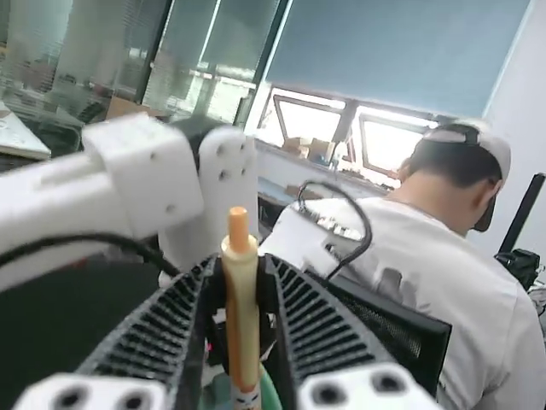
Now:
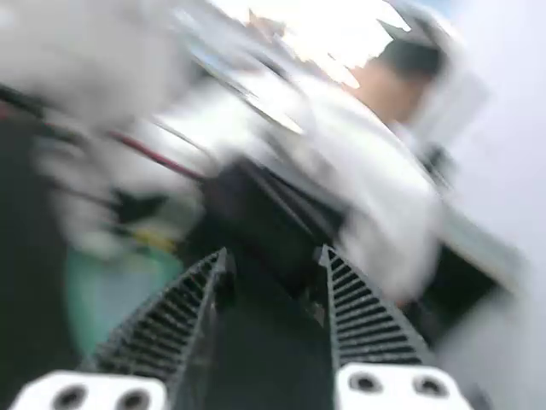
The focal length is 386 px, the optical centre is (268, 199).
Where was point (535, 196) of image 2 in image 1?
out of view
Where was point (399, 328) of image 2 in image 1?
on the gripper
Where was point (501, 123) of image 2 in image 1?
out of view
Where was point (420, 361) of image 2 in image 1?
on the gripper
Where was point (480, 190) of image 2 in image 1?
out of view
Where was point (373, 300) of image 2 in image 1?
on the gripper
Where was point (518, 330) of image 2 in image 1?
out of view
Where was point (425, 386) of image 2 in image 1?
on the gripper
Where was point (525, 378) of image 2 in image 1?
out of view
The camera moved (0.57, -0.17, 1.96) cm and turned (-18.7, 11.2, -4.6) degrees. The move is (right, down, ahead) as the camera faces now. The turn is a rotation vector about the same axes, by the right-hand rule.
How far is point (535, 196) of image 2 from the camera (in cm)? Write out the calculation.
Match in image 1: out of view, so can't triangulate
Estimated depth ~ 120.3 cm
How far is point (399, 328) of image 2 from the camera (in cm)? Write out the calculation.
Match in image 1: it moves with the camera, so can't triangulate
Estimated depth ~ 9.3 cm
